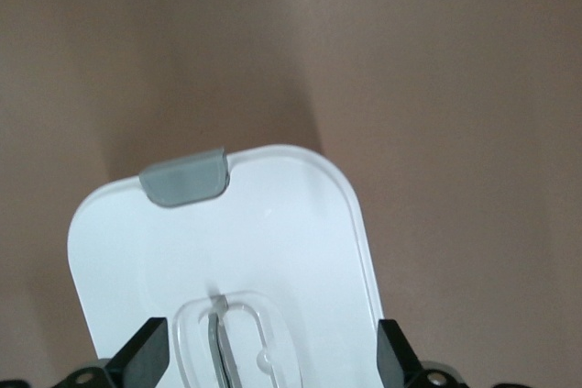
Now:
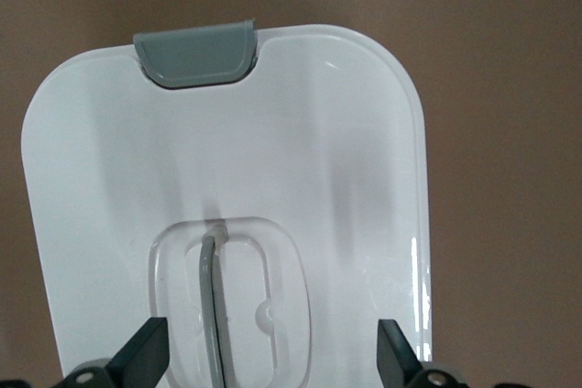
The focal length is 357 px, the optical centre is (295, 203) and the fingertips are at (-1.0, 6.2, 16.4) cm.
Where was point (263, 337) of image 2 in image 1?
[265, 377]
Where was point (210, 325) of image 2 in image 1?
[218, 367]
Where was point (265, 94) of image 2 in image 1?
[239, 203]
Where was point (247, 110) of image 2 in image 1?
[228, 216]
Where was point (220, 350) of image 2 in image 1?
[229, 385]
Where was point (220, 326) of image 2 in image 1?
[228, 368]
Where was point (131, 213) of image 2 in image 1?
[154, 297]
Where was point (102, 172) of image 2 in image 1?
[128, 270]
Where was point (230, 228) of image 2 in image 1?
[229, 300]
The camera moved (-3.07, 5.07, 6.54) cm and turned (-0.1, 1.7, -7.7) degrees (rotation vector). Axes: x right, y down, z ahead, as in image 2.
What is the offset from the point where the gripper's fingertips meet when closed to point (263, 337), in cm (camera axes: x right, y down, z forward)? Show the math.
Match in image 1: (265, 377)
Lens distortion: small
With the camera's turn undone = (265, 377) rotated by (0.1, -1.7, 7.7) degrees = (231, 371)
Shift in y = 371 - 337 = 34 px
Pixels from centre = 371 - 203 = 168 px
Depth = (focal length × move down - pixels from centre × move ahead) / shift = (357 × 5.07 - 168 × 6.54) / 34 = (1809.99 - 1098.72) / 34 = 711.27 / 34 = 20.9 cm
Right of the camera = (x - centre x) × depth / focal length = (263 - 295) × 20.9 / 357 = -1.9 cm
Down from the camera = (y - centre y) × depth / focal length = (337 - 203) × 20.9 / 357 = 7.8 cm
From the fingertips = (right, down, depth) - fingertips = (-1.9, 7.8, 20.9) - (-1.0, 6.2, 16.4) = (-0.9, 1.6, 4.5) cm
Between the fingers? no
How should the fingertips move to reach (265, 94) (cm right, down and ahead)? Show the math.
Match in image 1: (239, 203)
Lens distortion: small
With the camera's turn undone = (239, 203) rotated by (0.1, -1.7, 7.7) degrees = (229, 194)
Shift in y = 194 - 94 = 100 px
Pixels from centre = 194 - 203 = -9 px
Depth = (focal length × move down - pixels from centre × move ahead) / shift = (357 × 5.07 - (-9) × 6.54) / 100 = (1809.99 - (-58.86)) / 100 = 1868.85 / 100 = 18.7 cm
Right of the camera = (x - centre x) × depth / focal length = (265 - 295) × 18.7 / 357 = -1.6 cm
Down from the camera = (y - centre y) × depth / focal length = (94 - 203) × 18.7 / 357 = -5.7 cm
From the fingertips = (right, down, depth) - fingertips = (-1.6, -5.7, 18.7) - (-1.0, 6.2, 16.4) = (-0.6, -11.9, 2.3) cm
Between the fingers? no
